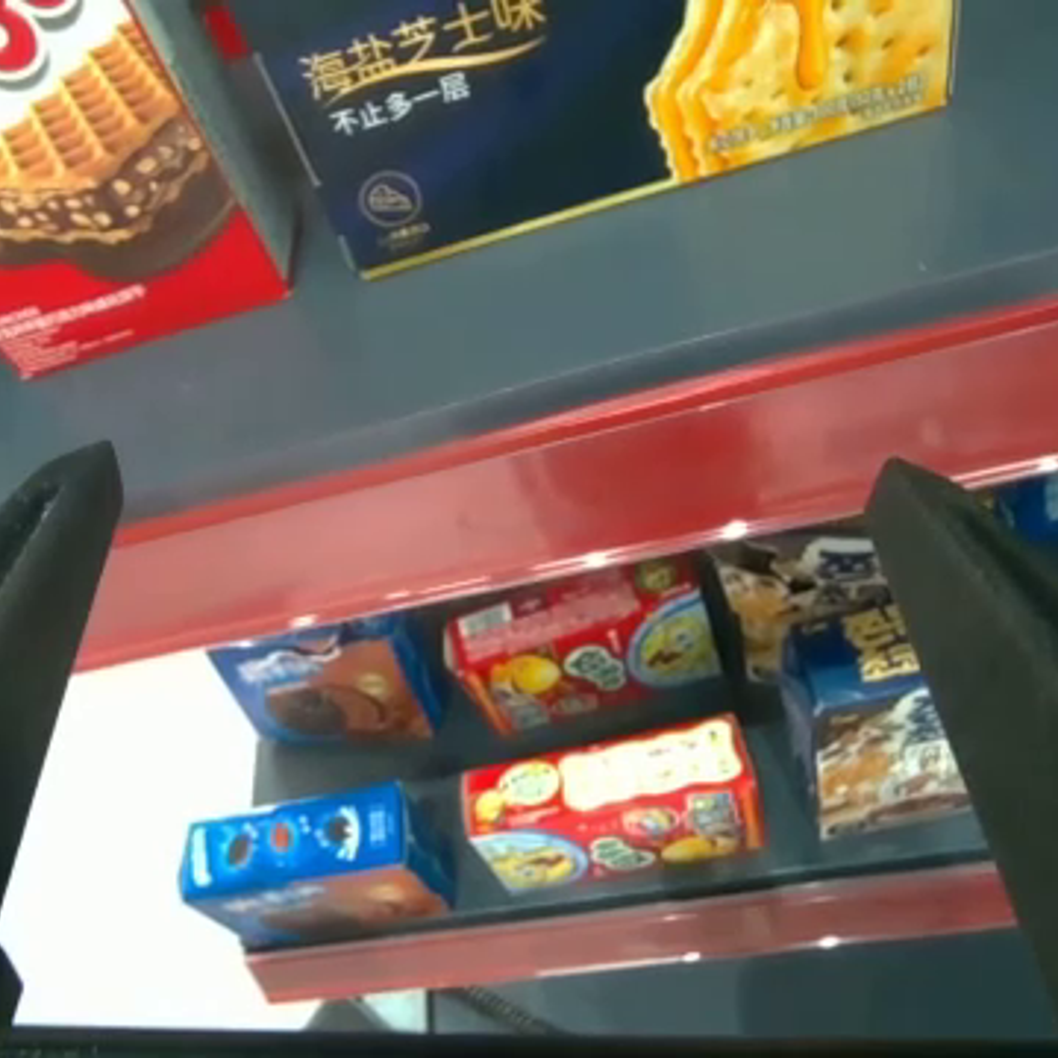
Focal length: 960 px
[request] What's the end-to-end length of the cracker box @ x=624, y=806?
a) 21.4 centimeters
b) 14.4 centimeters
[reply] b
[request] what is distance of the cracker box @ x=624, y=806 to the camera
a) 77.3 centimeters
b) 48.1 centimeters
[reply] b
